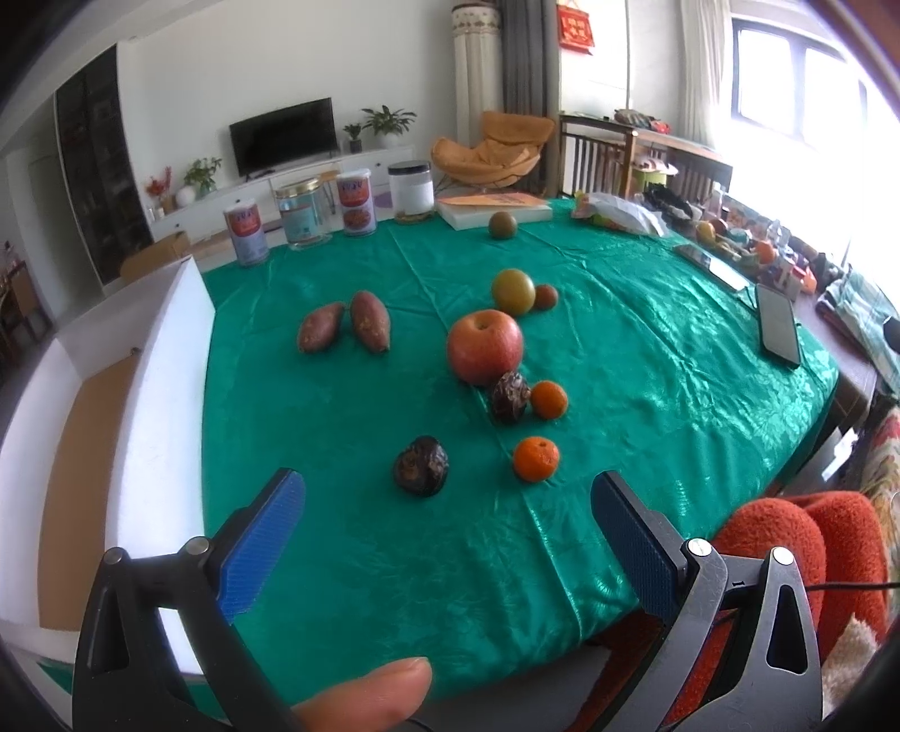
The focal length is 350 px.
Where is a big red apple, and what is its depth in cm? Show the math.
Location: (485, 344)
Opposite edges: (449, 364), (520, 328)
Size in pixels = √((520 − 449)² + (364 − 328)²) = 80 px
Physical size ≈ 6.7 cm
Depth = focal length × physical size ÷ size in pixels = 350 × 6.7 ÷ 80 = 29.3 cm
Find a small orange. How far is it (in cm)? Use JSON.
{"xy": [535, 458], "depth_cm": 22.7}
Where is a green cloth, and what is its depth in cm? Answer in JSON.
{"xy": [489, 577], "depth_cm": 19.1}
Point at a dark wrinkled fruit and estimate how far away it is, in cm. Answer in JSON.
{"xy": [420, 468], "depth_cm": 22.5}
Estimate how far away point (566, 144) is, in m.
2.032
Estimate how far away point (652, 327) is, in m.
0.365
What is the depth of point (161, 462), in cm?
18.3
